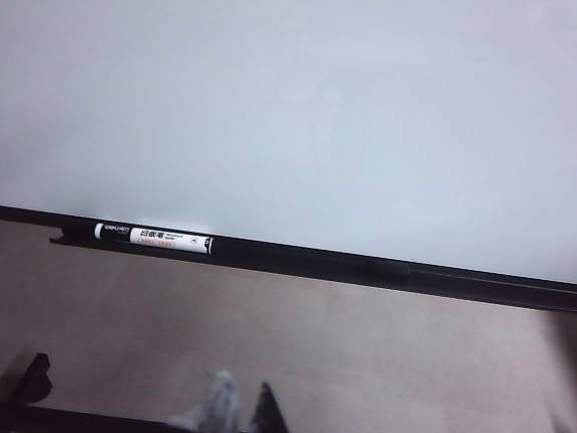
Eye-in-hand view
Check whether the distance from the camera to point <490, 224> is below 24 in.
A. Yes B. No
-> A
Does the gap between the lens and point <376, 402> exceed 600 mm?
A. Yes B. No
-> B
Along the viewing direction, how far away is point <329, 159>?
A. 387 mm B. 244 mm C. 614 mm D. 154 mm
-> A
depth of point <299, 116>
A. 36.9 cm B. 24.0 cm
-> A
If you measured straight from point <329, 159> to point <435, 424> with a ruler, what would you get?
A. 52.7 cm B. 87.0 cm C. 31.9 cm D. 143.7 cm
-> C
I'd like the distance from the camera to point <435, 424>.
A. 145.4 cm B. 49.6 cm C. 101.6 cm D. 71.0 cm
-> B
